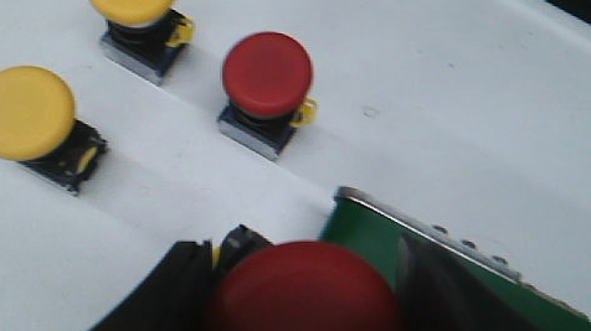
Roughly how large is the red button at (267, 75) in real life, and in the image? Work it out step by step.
Physical size ≈ 3.7 cm
Opposite edges: (222, 75), (311, 75)
Apparent size = 311 - 222 = 89 px
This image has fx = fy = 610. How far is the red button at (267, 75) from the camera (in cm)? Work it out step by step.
Distance = focal length · physical size / apparent size = 610 · 3.7 / 89 = 25.4 cm
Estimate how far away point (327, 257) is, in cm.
11.1
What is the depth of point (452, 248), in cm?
24.6
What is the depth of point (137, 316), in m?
0.09
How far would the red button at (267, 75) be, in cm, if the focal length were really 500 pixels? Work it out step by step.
Distance = focal length · physical size / apparent size = 500 · 3.7 / 89 = 20.8 cm
